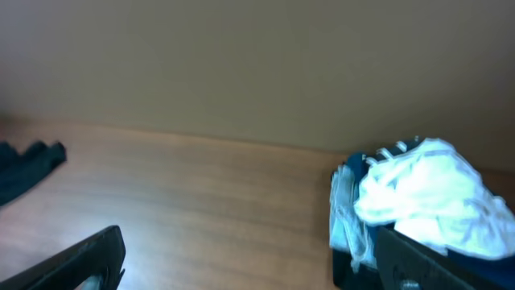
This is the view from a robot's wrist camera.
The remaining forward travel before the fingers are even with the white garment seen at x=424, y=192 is 26.2 cm.
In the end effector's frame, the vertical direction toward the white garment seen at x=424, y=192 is down.
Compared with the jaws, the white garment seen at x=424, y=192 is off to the right.
